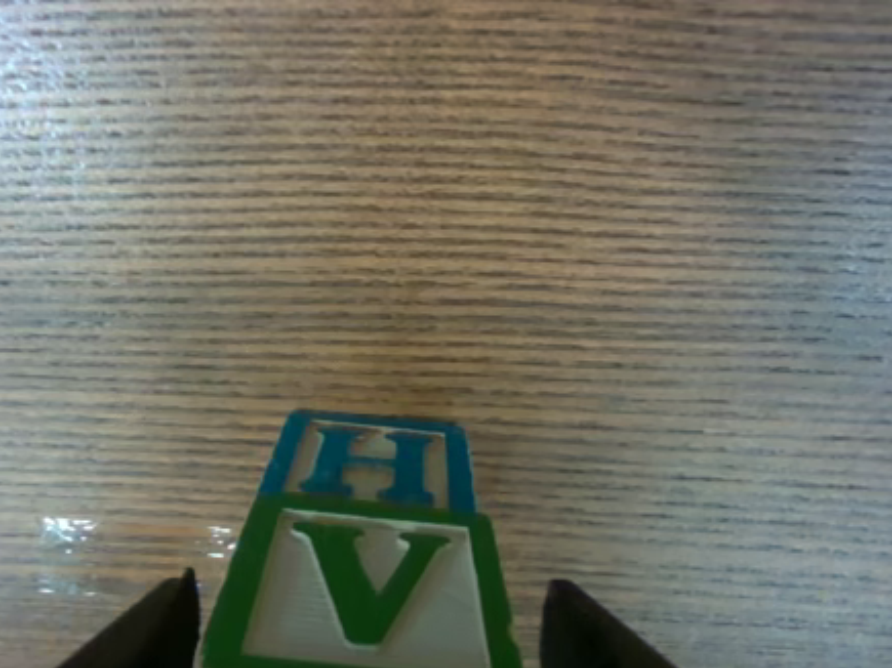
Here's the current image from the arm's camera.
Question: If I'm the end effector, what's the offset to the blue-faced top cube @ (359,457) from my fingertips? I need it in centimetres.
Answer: 0.1cm to the left; 2.1cm up; 0.7cm forward

